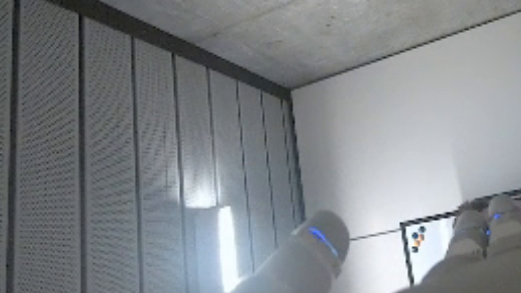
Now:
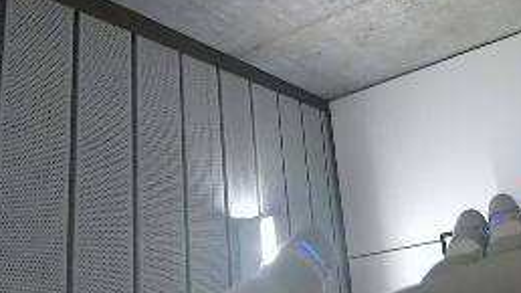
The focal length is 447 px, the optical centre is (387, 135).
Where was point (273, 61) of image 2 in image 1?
[232, 48]
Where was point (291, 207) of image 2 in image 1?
[251, 197]
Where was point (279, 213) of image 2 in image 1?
[238, 203]
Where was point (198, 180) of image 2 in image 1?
[152, 169]
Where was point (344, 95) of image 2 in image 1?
[305, 85]
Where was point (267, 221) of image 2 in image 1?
[225, 211]
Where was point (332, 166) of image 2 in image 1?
[293, 156]
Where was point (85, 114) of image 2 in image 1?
[27, 99]
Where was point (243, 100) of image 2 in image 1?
[200, 87]
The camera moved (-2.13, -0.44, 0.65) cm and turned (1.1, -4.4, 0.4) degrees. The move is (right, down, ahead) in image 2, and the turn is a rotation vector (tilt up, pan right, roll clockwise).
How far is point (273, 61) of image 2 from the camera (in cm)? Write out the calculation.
In image 1: (232, 48)
Lens distortion: small, but non-square pixels can throw off triangulation
Depth ≈ 218.0 cm
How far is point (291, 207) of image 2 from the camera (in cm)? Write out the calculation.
In image 1: (251, 197)
Lens distortion: small, but non-square pixels can throw off triangulation
Depth ≈ 219.0 cm
